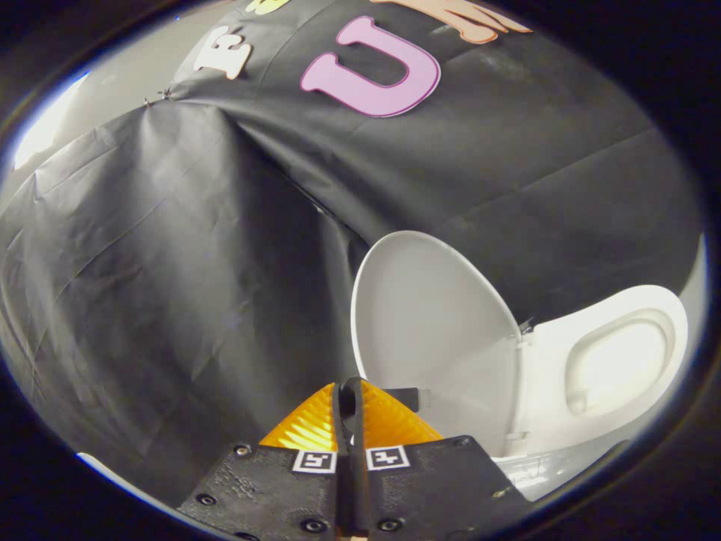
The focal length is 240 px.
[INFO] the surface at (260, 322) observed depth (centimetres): 40.7
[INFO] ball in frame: no
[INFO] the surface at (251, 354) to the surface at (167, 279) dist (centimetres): 24.6
